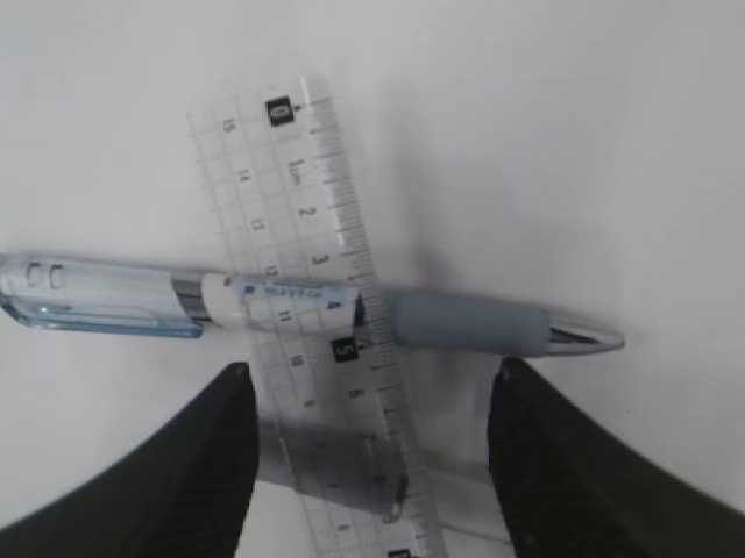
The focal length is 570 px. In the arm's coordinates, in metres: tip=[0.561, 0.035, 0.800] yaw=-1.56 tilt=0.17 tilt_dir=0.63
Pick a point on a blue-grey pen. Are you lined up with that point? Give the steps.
Blue-grey pen: at (460, 320)
Going straight down, the gripper lands at: (370, 370)
Offset right in the image ≈ 0.019 m
Offset up in the image ≈ 0.013 m
Image right, in the arm's axes = (cos(yaw), sin(yaw)) = (cos(-1.56), sin(-1.56)) = (0.011, -1.000)
Image up, in the arm's axes = (-sin(yaw), cos(yaw)) = (1.000, 0.011)
Move = offset right × image right + offset up × image up = 0.019 × (0.011, -1.000) + 0.013 × (1.000, 0.011) = (0.013, -0.019) m
New position = tip + move = (0.561, 0.035) + (0.013, -0.019) = (0.574, 0.016) m
Distance to move = √(0.013² + (-0.019)²) = 0.023 m
Lined up (within 0.02 m)? 0.023 ≥ 0.02, so no
